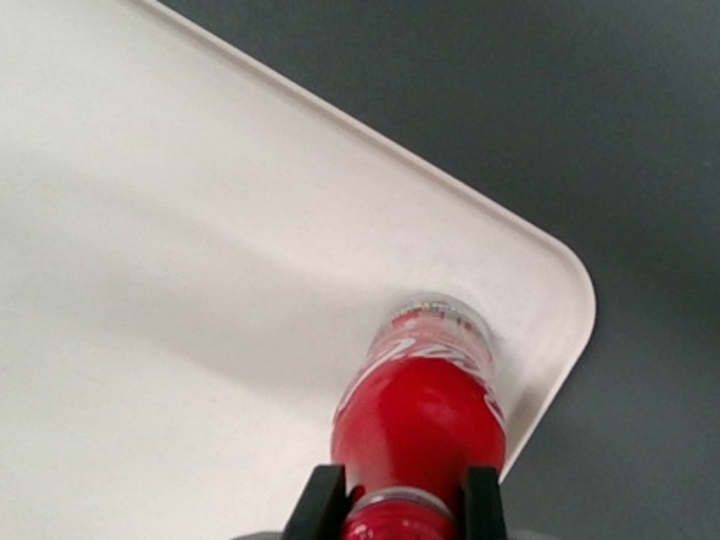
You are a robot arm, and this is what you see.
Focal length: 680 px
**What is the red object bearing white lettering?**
A Coca-Cola bottle

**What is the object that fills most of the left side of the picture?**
A white tray

**What's the straight distance from the coke bottle near (x=416, y=423) over to the spot at (x=156, y=430), in cm? Round it. Use a full sentence.**
The actual distance between the coke bottle near (x=416, y=423) and the spot at (x=156, y=430) is close to 19 centimeters.

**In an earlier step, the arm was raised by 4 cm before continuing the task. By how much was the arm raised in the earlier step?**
The arm was raised by 4 cm.

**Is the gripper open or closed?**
The gripper is partly open, with its two fingers held apart.

